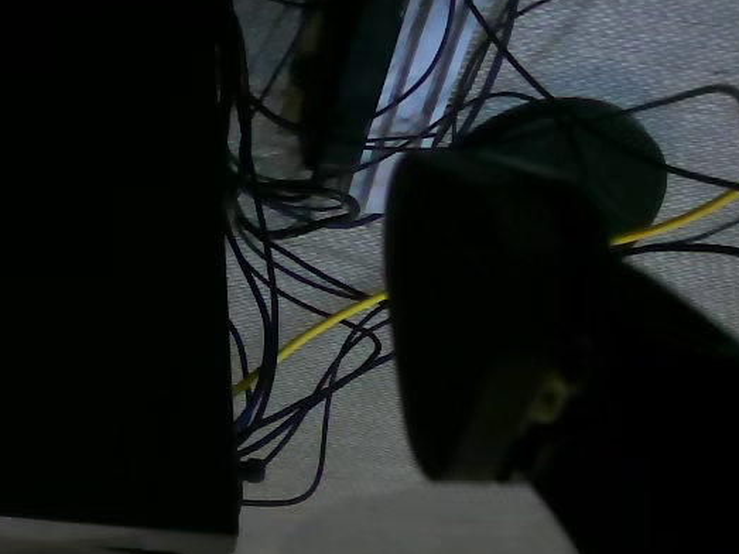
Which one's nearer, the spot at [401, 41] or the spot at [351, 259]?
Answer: That's the spot at [401, 41].
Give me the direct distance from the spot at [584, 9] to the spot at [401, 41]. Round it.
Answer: They're about 15 cm apart.
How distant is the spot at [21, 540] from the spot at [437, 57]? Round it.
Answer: It's about 54 cm.
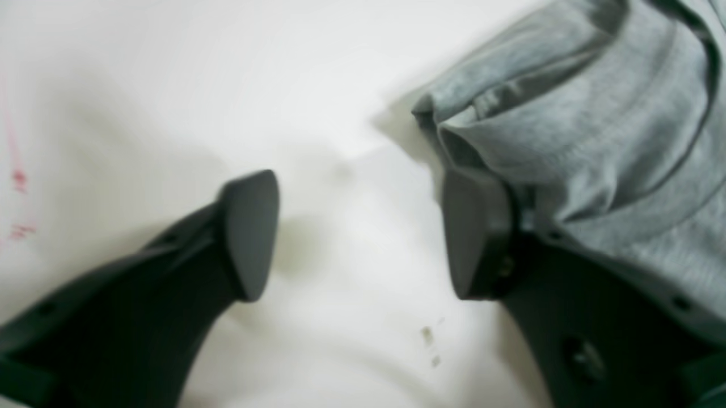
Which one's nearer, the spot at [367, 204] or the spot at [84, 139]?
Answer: That's the spot at [367, 204].
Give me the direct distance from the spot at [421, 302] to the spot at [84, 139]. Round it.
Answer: They're about 28 cm apart.
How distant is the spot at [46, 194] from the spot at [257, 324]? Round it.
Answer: It's about 20 cm.
